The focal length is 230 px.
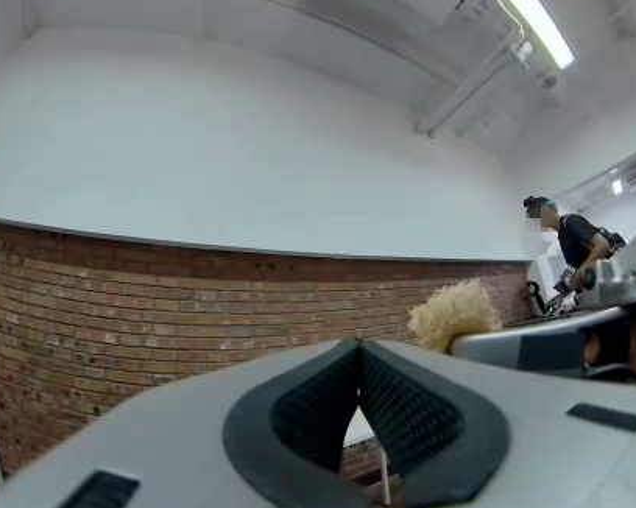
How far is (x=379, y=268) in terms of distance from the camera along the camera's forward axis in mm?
1659

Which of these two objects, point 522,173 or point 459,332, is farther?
point 522,173

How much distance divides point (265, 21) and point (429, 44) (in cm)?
158.0

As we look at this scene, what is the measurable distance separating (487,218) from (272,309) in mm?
2413

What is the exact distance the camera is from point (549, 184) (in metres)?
2.32

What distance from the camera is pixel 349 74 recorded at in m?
1.90

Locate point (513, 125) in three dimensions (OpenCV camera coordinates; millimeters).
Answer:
(2790, -1821, 2370)

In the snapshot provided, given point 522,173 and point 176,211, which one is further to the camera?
point 522,173

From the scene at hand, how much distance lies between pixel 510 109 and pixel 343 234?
122.50 inches

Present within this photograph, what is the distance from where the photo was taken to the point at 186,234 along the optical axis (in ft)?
3.72

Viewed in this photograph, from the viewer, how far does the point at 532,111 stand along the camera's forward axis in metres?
2.14

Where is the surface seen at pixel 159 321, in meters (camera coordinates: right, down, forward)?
(-0.796, 0.351, 1.101)

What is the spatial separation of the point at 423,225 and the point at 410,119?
4.419 feet

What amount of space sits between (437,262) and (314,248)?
3.902 feet

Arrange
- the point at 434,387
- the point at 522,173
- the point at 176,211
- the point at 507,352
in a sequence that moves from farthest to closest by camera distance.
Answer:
the point at 522,173, the point at 176,211, the point at 507,352, the point at 434,387

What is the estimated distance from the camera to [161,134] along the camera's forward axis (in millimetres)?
1200

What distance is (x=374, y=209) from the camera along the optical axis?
5.334ft

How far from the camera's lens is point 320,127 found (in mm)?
1662

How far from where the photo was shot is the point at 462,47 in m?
1.57

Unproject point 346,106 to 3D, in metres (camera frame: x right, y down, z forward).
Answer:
(0.229, -1.322, 1.856)

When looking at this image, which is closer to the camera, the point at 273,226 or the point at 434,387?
the point at 434,387

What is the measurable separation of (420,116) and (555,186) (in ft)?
7.54

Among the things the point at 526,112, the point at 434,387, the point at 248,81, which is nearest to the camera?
the point at 434,387
